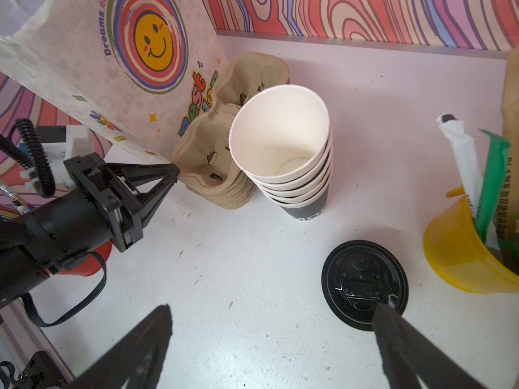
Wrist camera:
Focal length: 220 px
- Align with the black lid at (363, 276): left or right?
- Right.
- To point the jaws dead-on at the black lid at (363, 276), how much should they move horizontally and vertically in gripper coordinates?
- Right: 4.3 inches / down: 4.5 inches.
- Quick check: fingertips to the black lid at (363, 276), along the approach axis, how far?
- 5.3 inches.
